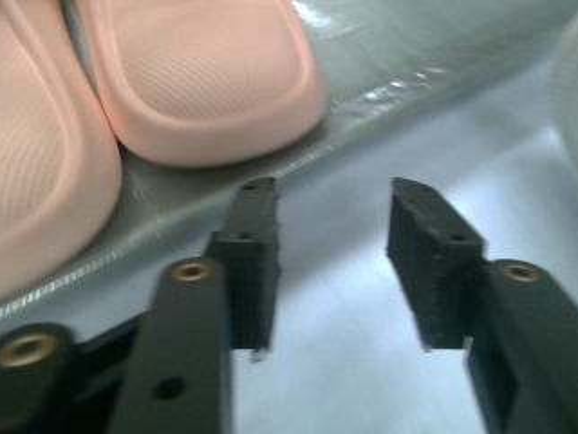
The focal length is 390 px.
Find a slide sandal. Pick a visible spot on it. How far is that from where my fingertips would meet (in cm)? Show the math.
Where the fingertips would meet: pixel (344, 224), depth ≈ 11.2 cm
Slide sandal: pixel (212, 93), depth ≈ 13.8 cm
Forward = object depth - fingertip depth = 13.8 - 11.2 = 2.6 cm
Right of the fingertips ≈ -4.4 cm
Down from the fingertips ≈ -4.6 cm
Distance = √(forward² + right² + down²) = √(2.6² + (-4.4)² + (-4.6)²) = 6.9 cm
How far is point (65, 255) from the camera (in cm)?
11.8
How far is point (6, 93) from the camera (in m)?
0.129
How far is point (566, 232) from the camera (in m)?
0.158
